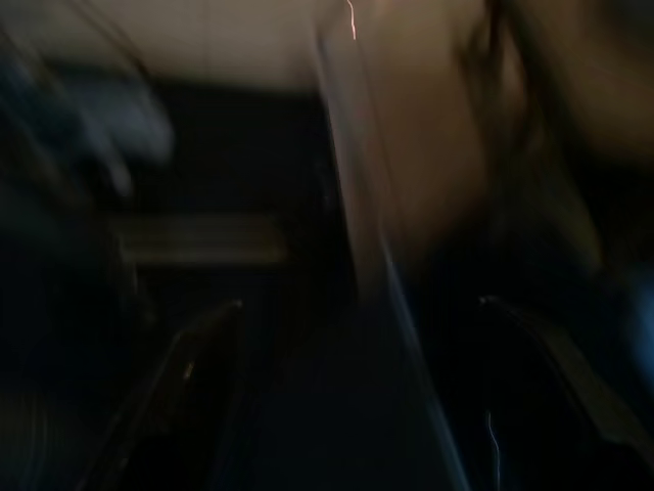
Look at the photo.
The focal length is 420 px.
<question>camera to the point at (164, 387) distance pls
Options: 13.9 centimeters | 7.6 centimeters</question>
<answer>7.6 centimeters</answer>
